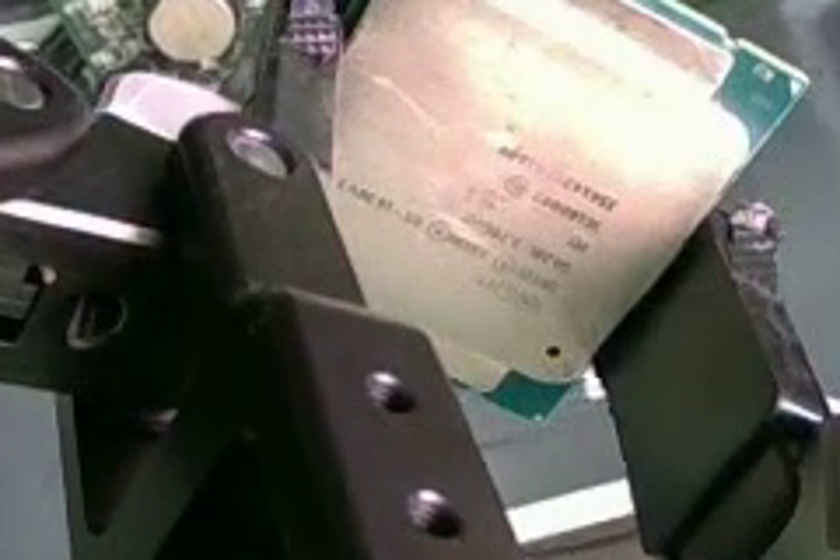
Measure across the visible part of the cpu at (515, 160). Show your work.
Actual size: about 4.3 cm
Endpoints: (341, 60), (678, 254)
Apparent size = sqrt((678 - 341)^2 + (254 - 60)^2) = 389 px
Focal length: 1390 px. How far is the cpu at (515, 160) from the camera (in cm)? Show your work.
Depth = focal length * actual size / apparent size = 1390 * 4.3 / 389 = 15.4 cm
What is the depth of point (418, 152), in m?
0.147
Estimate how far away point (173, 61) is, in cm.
33.2
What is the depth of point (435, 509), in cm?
8.2
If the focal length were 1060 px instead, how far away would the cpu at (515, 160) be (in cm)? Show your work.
Depth = focal length * actual size / apparent size = 1060 * 4.3 / 389 = 11.7 cm
